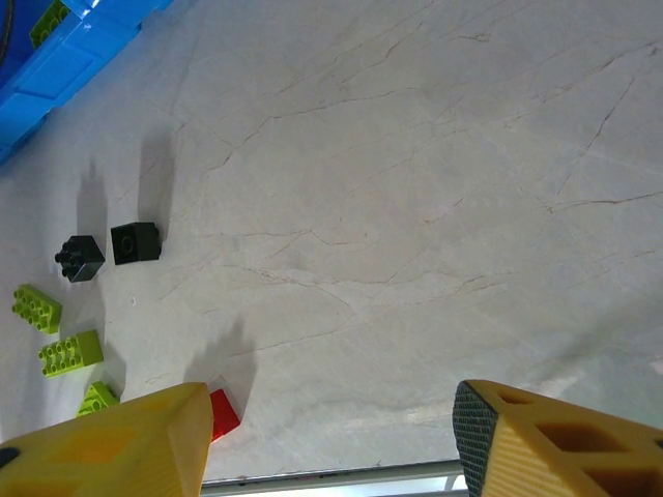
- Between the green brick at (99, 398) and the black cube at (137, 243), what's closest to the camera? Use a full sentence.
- Of the green brick at (99, 398) and the black cube at (137, 243), the camera is closer to the black cube.
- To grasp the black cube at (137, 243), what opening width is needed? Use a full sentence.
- Width-wise, the black cube at (137, 243) comes in at 0.037 m.
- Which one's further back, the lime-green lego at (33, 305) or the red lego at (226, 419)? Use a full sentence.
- From the camera's viewpoint, the farther of the lime-green lego at (33, 305) and the red lego at (226, 419) is the lime-green lego.
